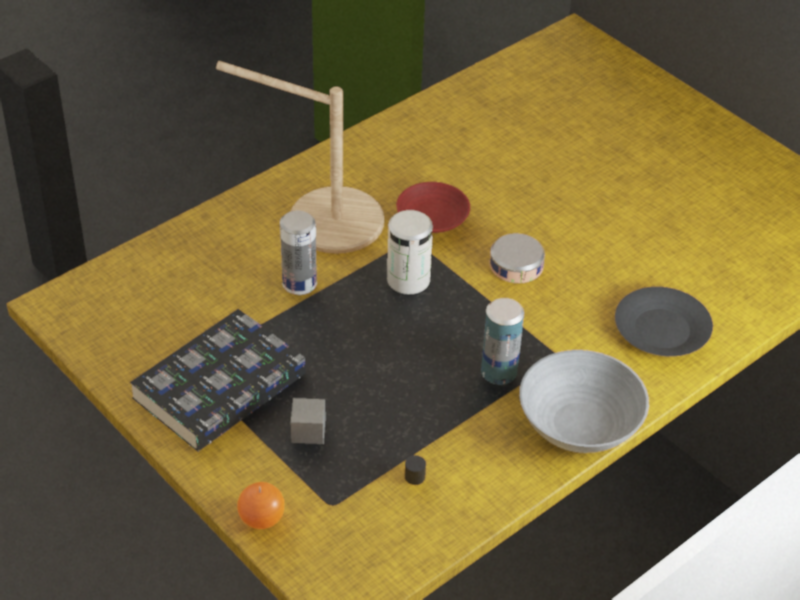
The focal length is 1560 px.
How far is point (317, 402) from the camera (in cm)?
220.1
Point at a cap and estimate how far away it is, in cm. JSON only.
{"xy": [415, 470], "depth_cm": 213.8}
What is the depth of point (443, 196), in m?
2.57
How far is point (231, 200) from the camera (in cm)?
257.0
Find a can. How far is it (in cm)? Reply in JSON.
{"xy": [409, 252], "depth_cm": 235.5}
